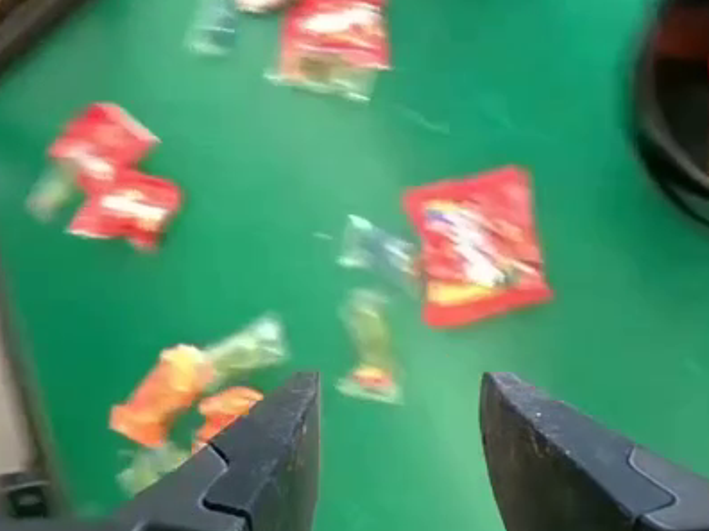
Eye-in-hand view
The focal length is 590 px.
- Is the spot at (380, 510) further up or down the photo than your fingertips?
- The spot at (380, 510) is further down in the photo.
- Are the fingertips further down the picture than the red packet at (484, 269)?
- Yes.
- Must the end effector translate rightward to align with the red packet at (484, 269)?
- Yes
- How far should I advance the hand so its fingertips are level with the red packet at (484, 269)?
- The gripper's remaining advance to be level with the red packet at (484, 269) is 252 mm.
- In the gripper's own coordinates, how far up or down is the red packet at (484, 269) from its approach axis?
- The up/down offset of the red packet at (484, 269) from the tool axis, in the gripper frame, is 52 mm down.
